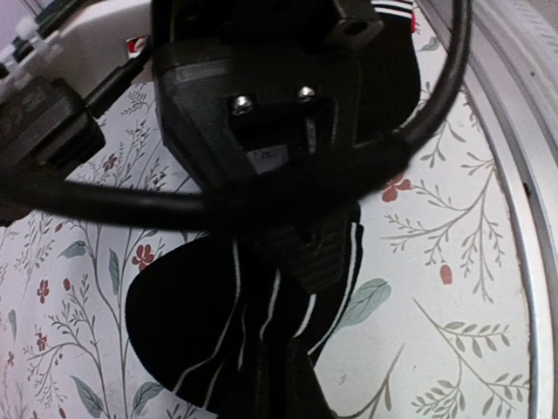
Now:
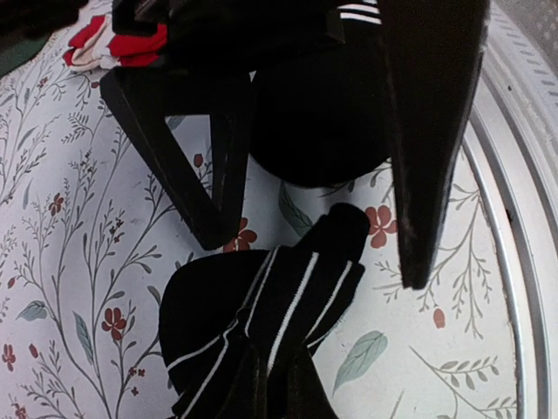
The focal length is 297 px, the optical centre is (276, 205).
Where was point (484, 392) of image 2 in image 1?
[492, 363]
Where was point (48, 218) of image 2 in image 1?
[101, 174]
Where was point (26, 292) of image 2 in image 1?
[71, 234]
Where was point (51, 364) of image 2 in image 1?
[80, 295]
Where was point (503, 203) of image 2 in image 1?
[519, 175]
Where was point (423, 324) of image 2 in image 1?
[429, 278]
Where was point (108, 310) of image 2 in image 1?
[140, 246]
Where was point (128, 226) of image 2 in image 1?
[170, 178]
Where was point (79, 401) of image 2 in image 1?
[97, 329]
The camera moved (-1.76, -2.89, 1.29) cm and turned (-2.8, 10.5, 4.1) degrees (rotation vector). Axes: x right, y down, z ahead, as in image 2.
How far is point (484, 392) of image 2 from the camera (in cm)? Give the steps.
Match in image 1: (492, 363)
Lens distortion: too large to triangulate
Estimated depth ≈ 8.9 cm
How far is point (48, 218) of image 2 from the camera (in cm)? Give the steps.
Match in image 1: (101, 174)
Lens distortion: too large to triangulate
Estimated depth ≈ 14.7 cm
